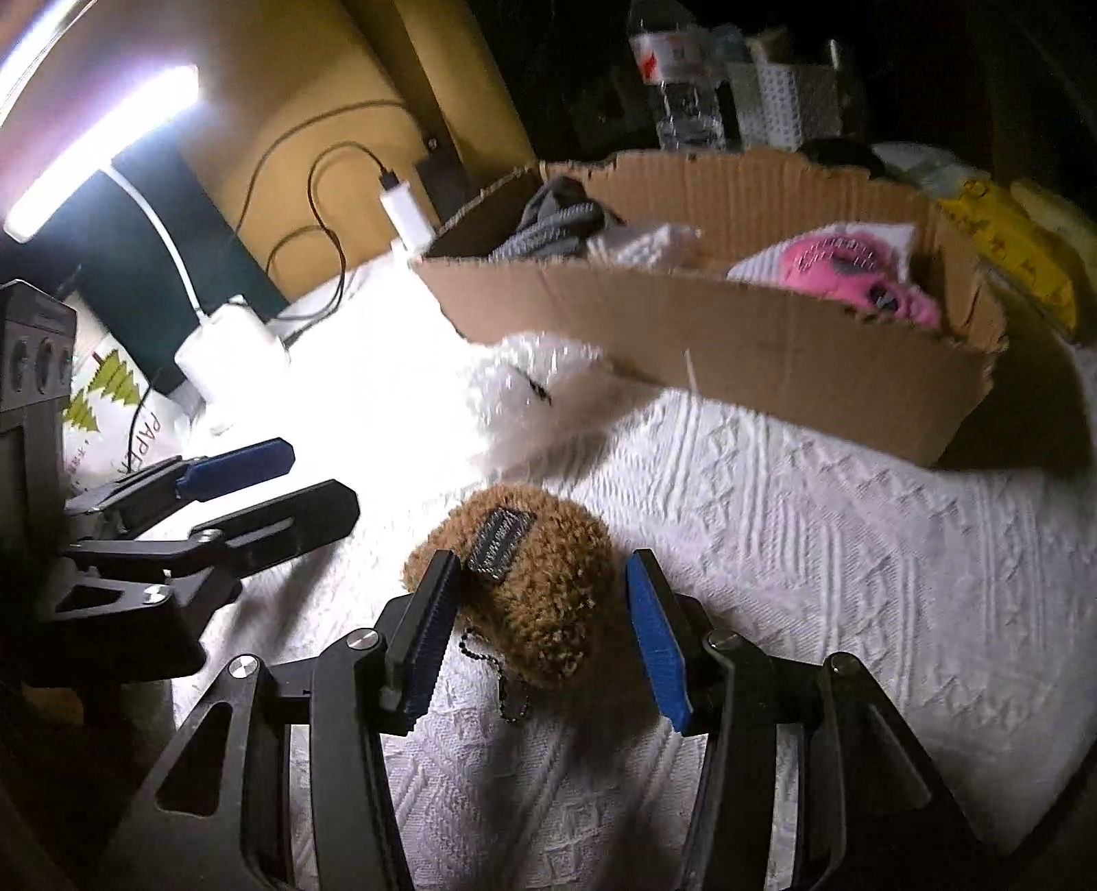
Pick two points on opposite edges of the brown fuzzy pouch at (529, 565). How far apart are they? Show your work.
Physical size ≈ 4.9 cm
Opposite edges: (479, 631), (577, 504)
Size in pixels = √((577 − 479)² + (631 − 504)²) = 160 px
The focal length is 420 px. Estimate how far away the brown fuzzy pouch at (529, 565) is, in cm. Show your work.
Depth = focal length × physical size ÷ size in pixels = 420 × 4.9 ÷ 160 = 12.9 cm
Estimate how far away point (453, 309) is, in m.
0.218
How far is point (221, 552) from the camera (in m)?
0.082
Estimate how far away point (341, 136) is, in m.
0.268
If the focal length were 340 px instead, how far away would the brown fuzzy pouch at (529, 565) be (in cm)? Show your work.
Depth = focal length × physical size ÷ size in pixels = 340 × 4.9 ÷ 160 = 10.4 cm
